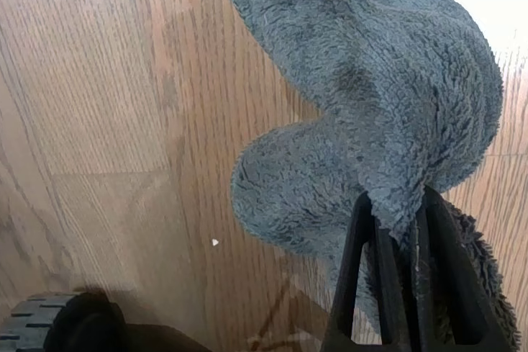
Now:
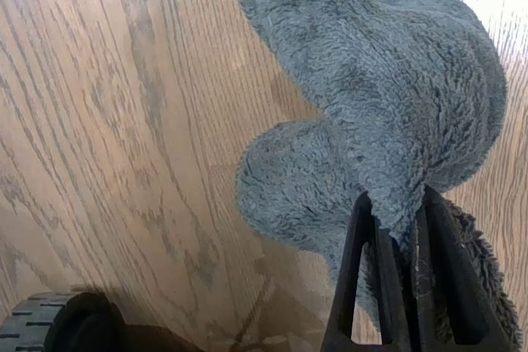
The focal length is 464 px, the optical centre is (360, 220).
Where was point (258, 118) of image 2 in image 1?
[91, 124]
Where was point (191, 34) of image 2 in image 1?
[17, 41]
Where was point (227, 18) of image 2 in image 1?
[49, 27]
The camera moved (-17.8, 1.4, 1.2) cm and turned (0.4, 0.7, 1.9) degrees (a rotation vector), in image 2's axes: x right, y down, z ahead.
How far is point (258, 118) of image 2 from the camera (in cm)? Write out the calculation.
In image 1: (91, 124)
Lens distortion: small
With the camera's turn undone = (91, 124) rotated by (-0.4, -0.7, -1.9) degrees = (81, 136)
Disparity in x = 81 − 258 = -177 px
Pixels from centre = 81 − 360 = -279 px
Depth = (focal length × move right − pixels from centre × move ahead) ÷ disparity = (464 × (-17.8) − (-279) × 1.2) ÷ (-177) = (-8259.2 − (-334.8)) ÷ (-177) = -7924.4 ÷ (-177) = 44.8 cm
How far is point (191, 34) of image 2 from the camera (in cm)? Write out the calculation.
In image 1: (17, 41)
Lens distortion: small
With the camera's turn undone = (17, 41) rotated by (-0.4, -0.7, -1.9) degrees = (3, 55)
Disparity in x = 3 − 191 = -188 px
Pixels from centre = 3 − 360 = -357 px
Depth = (focal length × move right − pixels from centre × move ahead) ÷ disparity = (464 × (-17.8) − (-357) × 1.2) ÷ (-188) = (-8259.2 − (-428.4)) ÷ (-188) = -7830.8 ÷ (-188) = 41.7 cm
